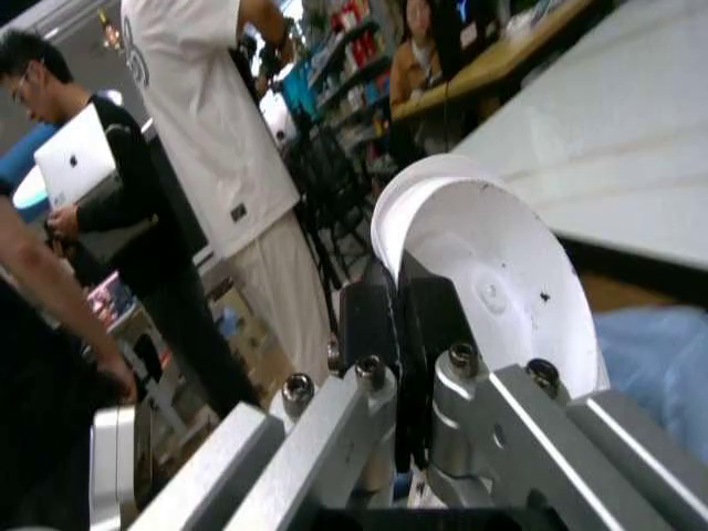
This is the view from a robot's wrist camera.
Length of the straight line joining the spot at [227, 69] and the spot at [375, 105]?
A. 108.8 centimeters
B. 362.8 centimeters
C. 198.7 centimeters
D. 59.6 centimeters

C

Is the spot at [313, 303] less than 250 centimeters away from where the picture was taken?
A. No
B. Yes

B

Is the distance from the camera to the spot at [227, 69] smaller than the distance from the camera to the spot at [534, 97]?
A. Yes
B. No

B

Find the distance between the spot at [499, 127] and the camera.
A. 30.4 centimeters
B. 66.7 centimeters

B

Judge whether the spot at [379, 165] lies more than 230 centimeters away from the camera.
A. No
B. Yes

B

